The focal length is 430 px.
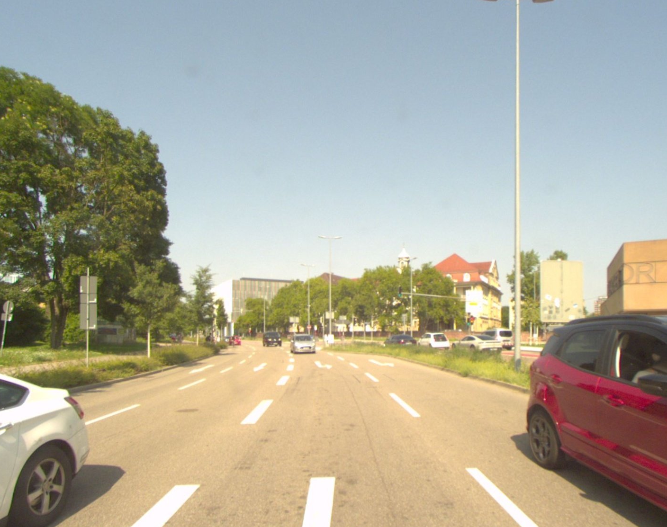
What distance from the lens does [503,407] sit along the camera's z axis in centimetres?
867

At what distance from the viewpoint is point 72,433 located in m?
3.91

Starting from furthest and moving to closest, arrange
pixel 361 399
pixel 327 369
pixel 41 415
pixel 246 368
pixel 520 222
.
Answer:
pixel 246 368 → pixel 327 369 → pixel 520 222 → pixel 361 399 → pixel 41 415

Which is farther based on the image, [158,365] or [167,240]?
[167,240]

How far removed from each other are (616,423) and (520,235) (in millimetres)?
11505

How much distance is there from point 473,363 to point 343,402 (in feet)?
21.5

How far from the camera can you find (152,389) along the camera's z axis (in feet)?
44.5

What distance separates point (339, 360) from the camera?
25.1 metres

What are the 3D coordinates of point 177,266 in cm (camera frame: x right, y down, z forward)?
(-1251, 48, 3509)

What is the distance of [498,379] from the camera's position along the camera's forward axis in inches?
460

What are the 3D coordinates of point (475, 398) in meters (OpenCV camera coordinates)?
(3.36, 3.23, 9.81)

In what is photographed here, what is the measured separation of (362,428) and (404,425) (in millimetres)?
743

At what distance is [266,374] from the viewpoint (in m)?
17.4

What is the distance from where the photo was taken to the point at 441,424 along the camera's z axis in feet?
23.5

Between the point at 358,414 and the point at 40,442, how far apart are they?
19.9 ft

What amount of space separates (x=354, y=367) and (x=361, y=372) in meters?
2.91

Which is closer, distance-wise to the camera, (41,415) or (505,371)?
(41,415)

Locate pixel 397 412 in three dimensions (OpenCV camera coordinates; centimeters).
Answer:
(131, 308, 849)

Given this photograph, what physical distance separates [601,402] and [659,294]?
31.8 metres

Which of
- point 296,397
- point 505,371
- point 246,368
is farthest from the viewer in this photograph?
point 246,368

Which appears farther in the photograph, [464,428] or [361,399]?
[361,399]

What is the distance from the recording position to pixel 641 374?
3.58 meters

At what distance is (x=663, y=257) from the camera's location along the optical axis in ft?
94.6
